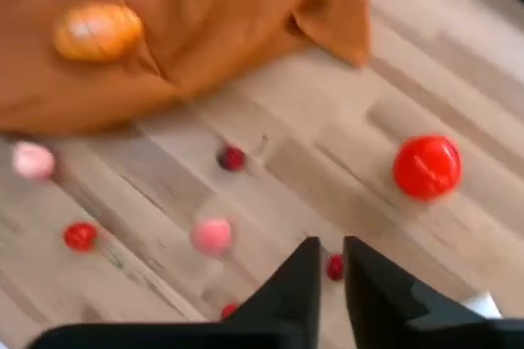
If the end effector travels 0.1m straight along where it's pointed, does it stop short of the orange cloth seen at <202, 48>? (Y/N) Y
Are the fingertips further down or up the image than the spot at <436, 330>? In the image, the fingertips appear further up.
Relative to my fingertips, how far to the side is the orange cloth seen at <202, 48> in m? About 0.099m to the left, I think.
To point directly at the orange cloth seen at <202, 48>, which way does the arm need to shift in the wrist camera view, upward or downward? It has to go up to point at the orange cloth seen at <202, 48>.
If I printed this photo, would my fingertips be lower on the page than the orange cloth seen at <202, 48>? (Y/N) Y.
